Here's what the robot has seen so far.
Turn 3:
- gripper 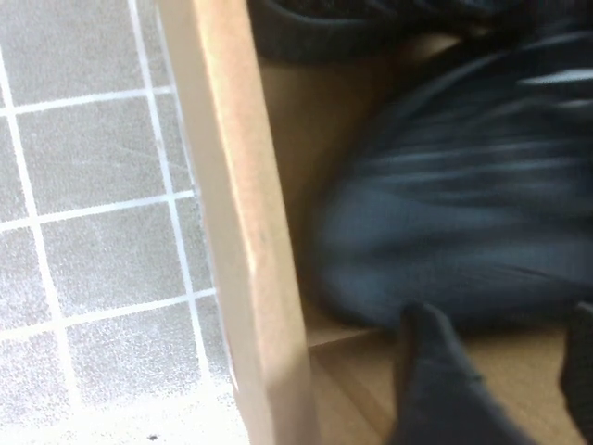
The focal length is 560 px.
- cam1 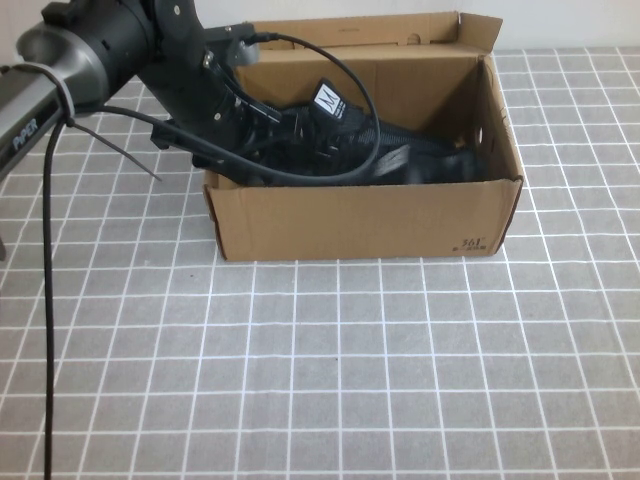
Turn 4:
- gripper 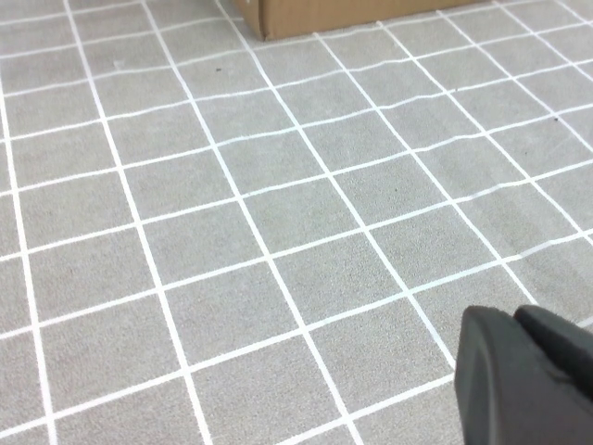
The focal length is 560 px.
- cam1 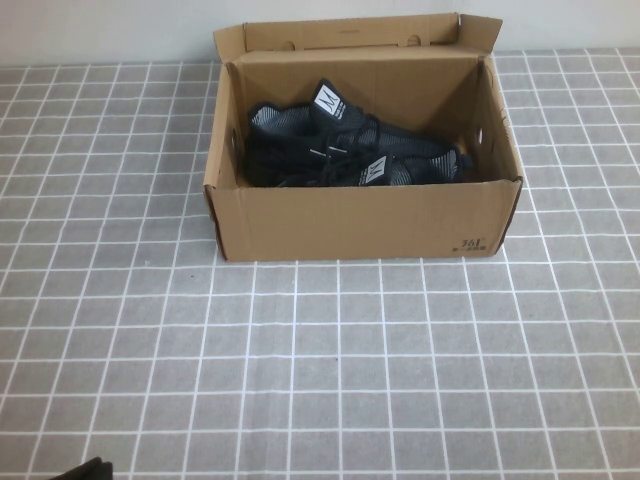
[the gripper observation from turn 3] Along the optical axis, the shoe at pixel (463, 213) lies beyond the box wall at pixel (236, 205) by 9.7cm.
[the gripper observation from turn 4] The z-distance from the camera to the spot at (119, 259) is 24.6cm.
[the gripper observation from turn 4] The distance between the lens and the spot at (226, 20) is 37.9cm.
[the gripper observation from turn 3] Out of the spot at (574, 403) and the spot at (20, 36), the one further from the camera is the spot at (20, 36).
